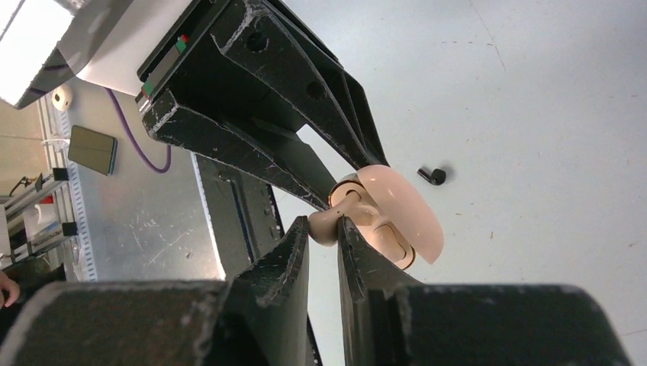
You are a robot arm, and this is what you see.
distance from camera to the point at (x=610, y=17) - 29 centimeters
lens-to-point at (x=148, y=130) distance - 13 centimeters
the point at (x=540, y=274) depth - 31 centimeters
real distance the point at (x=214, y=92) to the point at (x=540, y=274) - 33 centimeters
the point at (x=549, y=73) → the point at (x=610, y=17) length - 6 centimeters
